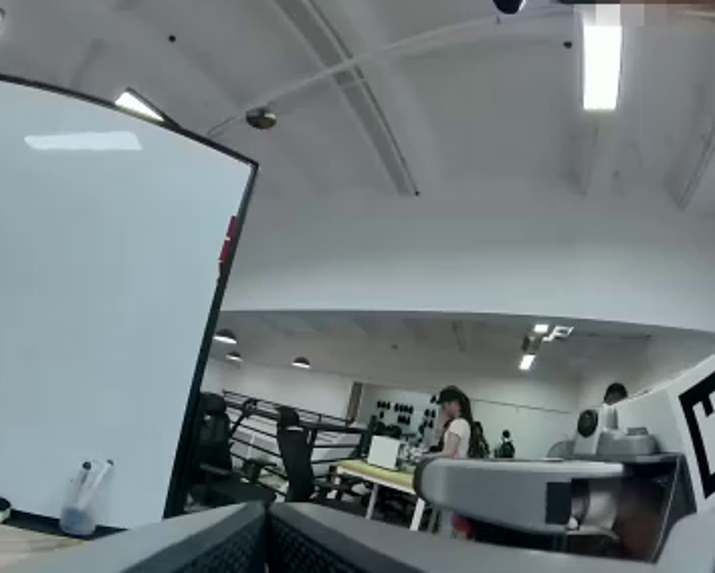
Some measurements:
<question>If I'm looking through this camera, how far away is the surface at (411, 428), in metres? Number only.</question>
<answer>4.82</answer>
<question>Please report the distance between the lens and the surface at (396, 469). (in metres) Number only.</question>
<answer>2.44</answer>
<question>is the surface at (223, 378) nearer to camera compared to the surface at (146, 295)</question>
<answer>no</answer>
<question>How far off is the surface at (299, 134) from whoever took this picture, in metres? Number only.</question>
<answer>3.00</answer>
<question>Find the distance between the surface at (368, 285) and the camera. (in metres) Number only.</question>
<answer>3.21</answer>
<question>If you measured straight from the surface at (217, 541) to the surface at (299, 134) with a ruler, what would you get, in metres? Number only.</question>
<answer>3.39</answer>
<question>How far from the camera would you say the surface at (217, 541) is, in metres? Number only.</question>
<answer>0.06</answer>
